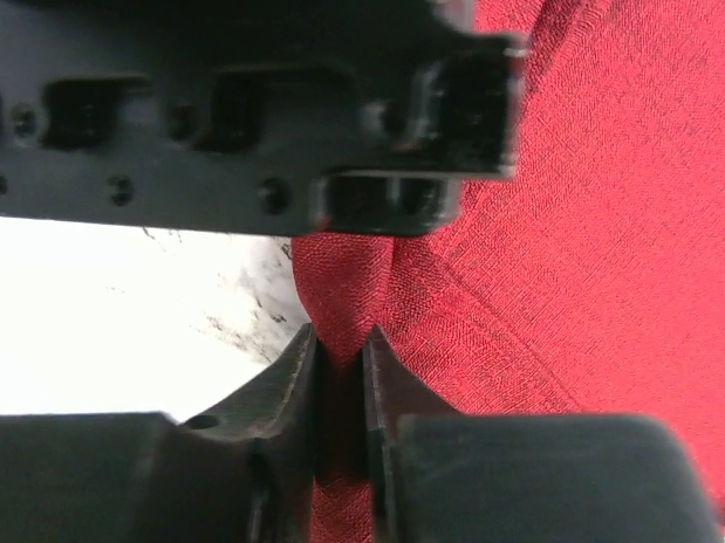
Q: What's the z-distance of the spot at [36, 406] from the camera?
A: 5.6 inches
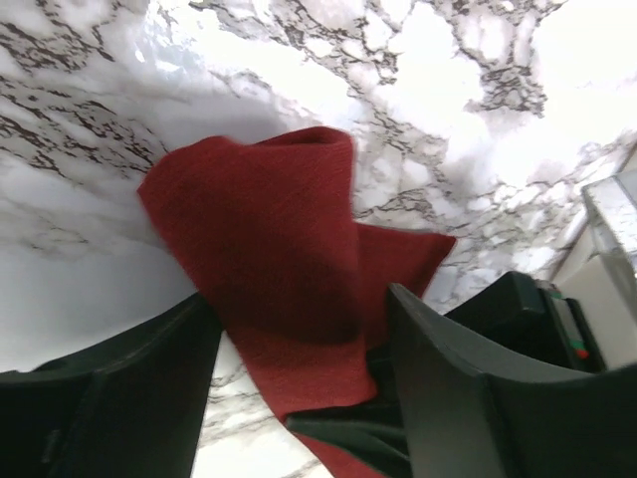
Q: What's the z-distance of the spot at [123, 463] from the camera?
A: 2.9 inches
